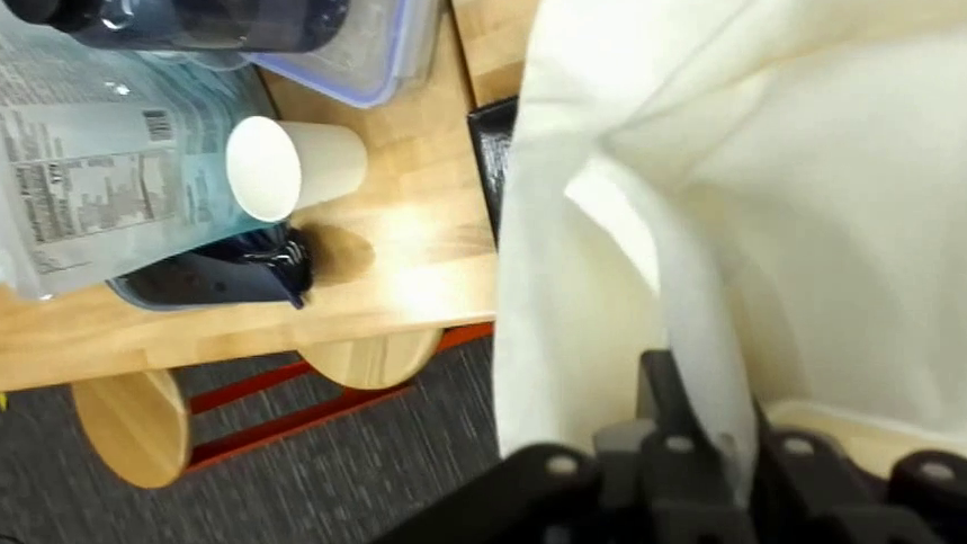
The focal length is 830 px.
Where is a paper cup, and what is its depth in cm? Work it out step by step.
Location: (296, 162)
Opposite edges: (227, 164), (361, 181)
Apparent size = √((361 − 227)² + (181 − 164)²) = 135 px
True size ≈ 10.8 cm
Depth = focal length × true size ÷ apparent size = 830 × 10.8 ÷ 135 = 66.4 cm
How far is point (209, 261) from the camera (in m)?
0.826
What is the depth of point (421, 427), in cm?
235.7
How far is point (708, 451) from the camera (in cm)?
12.7
